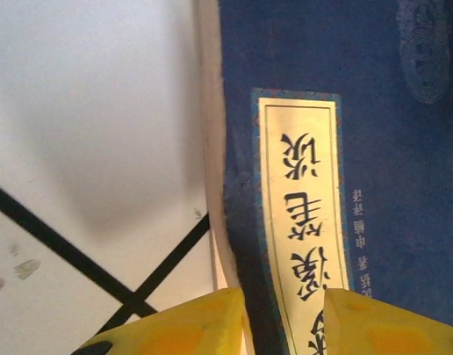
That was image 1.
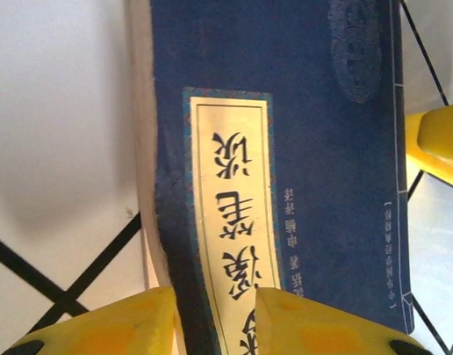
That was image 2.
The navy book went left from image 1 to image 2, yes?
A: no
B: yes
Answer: B
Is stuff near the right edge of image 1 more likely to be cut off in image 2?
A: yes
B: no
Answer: B
